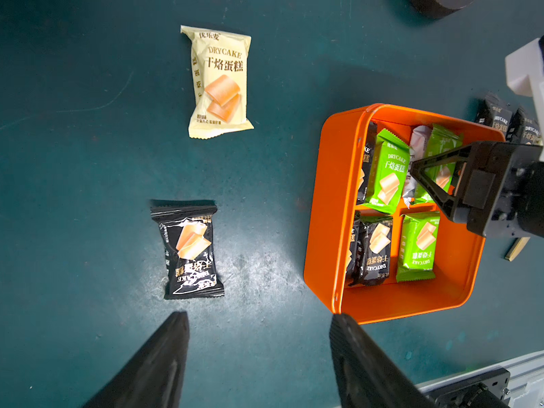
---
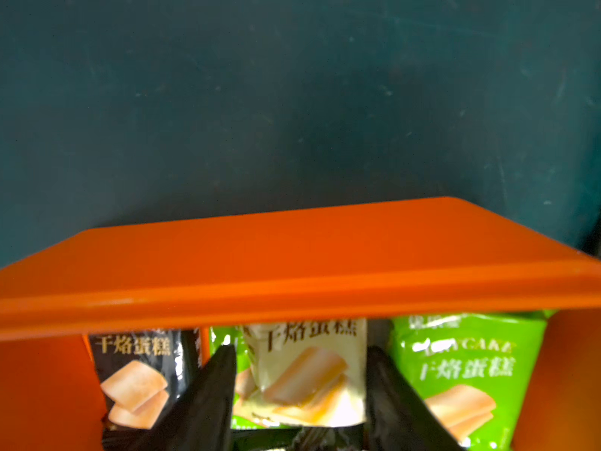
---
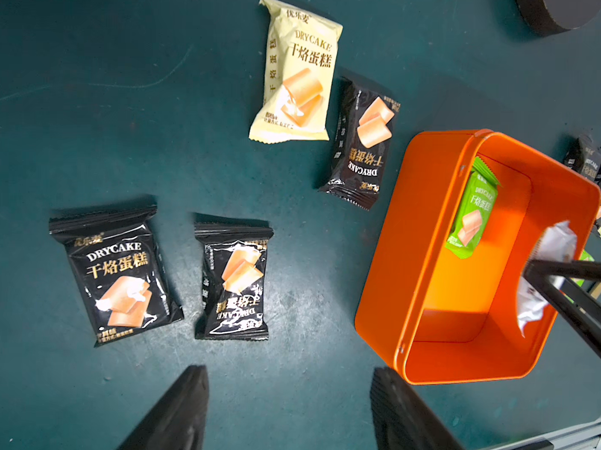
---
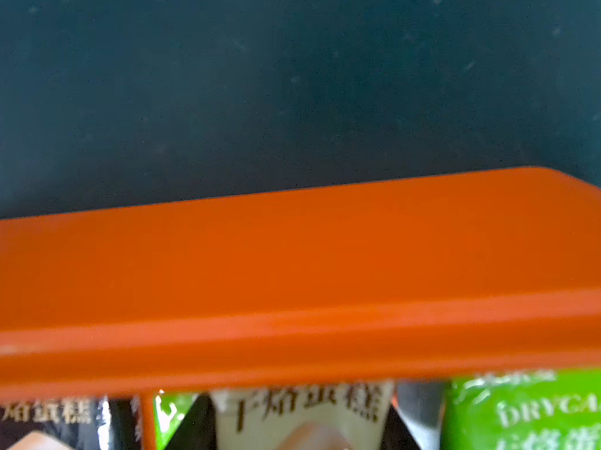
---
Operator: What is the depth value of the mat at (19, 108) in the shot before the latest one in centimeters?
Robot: 13.9
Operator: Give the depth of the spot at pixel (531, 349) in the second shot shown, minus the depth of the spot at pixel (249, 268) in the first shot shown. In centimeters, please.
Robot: -14.8
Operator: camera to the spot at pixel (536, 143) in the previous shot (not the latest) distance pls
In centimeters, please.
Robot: 29.7
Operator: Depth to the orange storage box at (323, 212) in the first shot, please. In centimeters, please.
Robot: 22.1
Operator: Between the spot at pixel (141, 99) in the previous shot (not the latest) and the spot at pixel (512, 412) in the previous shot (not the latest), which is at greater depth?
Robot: spot at pixel (512, 412) in the previous shot (not the latest)
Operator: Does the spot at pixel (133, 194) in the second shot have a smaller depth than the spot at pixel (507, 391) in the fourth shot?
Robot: no
